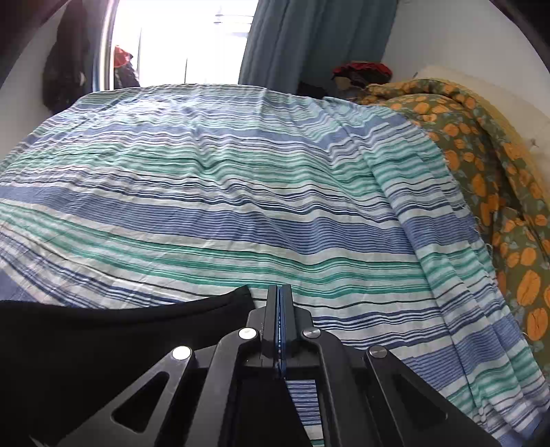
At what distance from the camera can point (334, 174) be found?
1.374ft

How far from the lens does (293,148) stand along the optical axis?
0.47 metres

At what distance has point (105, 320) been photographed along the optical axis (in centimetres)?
15.1

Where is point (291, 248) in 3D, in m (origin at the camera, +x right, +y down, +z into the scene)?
(0.017, 0.018, 0.273)

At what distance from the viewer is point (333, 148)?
489 millimetres

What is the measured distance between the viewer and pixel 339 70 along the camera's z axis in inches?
55.29

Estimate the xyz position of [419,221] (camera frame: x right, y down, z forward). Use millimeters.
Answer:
(244, -23, 304)

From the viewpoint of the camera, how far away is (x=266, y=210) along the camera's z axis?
312mm

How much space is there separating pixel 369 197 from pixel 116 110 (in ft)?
3.10

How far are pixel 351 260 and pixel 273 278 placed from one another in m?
0.11

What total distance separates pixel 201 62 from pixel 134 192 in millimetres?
2241

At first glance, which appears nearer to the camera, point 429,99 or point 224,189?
point 224,189

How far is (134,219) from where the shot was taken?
0.25m

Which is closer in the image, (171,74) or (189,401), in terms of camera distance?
(189,401)

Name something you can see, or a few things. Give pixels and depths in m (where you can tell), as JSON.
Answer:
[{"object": "striped sheet", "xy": [240, 192], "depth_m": 0.327}, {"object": "orange-patterned quilt", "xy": [481, 165]}, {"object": "orange-leaf patterned blanket", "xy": [498, 192]}]

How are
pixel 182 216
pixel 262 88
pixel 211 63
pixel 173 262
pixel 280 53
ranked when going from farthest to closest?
1. pixel 211 63
2. pixel 280 53
3. pixel 262 88
4. pixel 182 216
5. pixel 173 262

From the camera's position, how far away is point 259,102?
2.380 ft

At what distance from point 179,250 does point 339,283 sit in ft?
0.65
